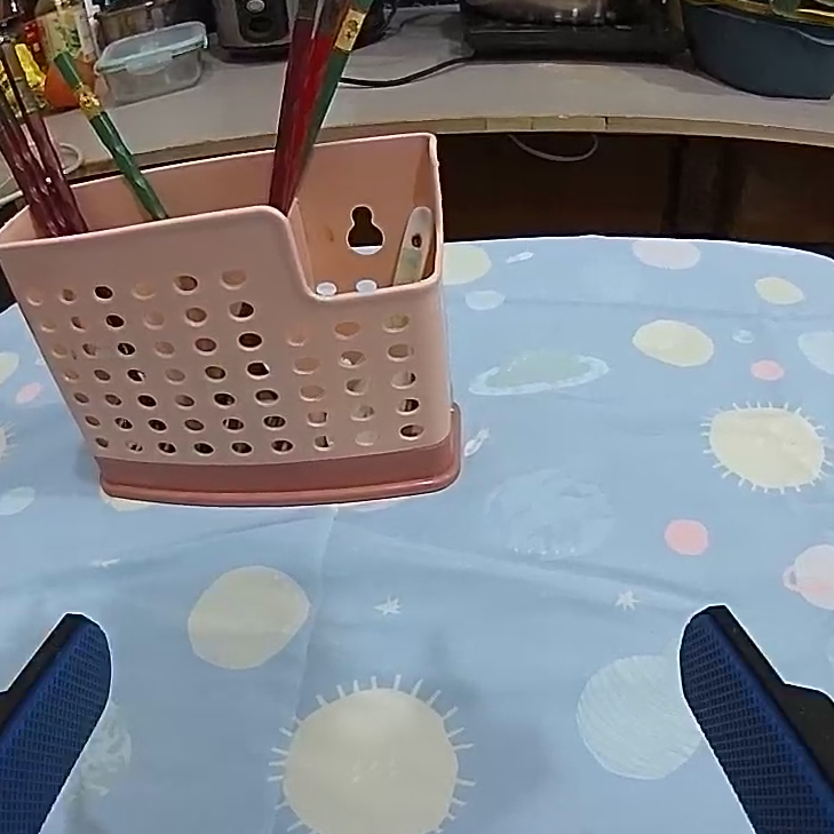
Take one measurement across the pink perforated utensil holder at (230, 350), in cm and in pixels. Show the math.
True size ≈ 15.8 cm
Opposite edges: (209, 158), (247, 503)
Size in pixels = sqrt((247 - 209)^2 + (503 - 158)^2) = 347 px
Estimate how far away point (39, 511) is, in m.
0.34
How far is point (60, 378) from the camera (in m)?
0.30
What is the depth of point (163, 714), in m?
0.25
